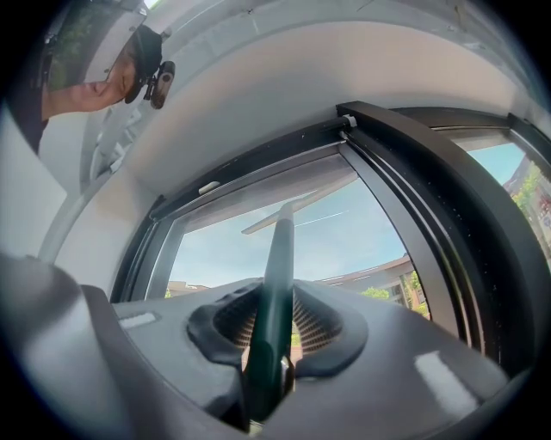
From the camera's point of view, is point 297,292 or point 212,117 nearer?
point 297,292

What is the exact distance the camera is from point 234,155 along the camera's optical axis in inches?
16.58

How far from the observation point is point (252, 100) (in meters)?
0.293

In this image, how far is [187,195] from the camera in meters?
0.397

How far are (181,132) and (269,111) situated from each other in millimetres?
302

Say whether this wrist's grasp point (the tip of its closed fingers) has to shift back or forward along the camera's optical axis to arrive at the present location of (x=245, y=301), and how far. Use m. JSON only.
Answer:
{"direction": "back", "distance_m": 0.032}

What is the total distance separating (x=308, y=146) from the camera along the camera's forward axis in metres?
0.290

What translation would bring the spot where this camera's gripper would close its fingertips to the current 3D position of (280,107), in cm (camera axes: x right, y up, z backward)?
(1.2, 37.6, -20.6)

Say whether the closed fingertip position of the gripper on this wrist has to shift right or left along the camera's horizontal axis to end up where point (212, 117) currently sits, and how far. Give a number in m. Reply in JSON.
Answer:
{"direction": "left", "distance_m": 0.195}

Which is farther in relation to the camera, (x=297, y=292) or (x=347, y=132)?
(x=347, y=132)

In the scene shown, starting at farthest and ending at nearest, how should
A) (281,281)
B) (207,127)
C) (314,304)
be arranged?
(207,127) → (281,281) → (314,304)

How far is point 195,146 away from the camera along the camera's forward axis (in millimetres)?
378

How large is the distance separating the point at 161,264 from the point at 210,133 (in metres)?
0.517

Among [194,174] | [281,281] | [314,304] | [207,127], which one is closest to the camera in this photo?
[314,304]

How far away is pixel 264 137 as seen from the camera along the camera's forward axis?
382 mm

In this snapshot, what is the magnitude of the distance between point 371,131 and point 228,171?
0.381 metres

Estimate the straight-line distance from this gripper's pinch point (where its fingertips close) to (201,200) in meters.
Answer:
0.388

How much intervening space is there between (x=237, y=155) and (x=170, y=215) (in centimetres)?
35.6

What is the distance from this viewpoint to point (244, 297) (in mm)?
74

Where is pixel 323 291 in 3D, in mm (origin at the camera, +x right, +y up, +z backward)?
(29, -48, -77)

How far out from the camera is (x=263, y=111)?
12.53 inches

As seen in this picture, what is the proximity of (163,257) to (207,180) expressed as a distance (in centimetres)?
36.6

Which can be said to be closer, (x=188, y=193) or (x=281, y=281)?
(x=281, y=281)

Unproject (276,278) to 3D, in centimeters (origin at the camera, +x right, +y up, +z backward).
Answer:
(-0.1, -4.8, -10.0)

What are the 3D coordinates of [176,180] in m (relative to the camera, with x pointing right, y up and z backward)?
(-0.444, 0.170, -0.471)

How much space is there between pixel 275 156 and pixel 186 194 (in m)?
0.335

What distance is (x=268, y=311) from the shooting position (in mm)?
85
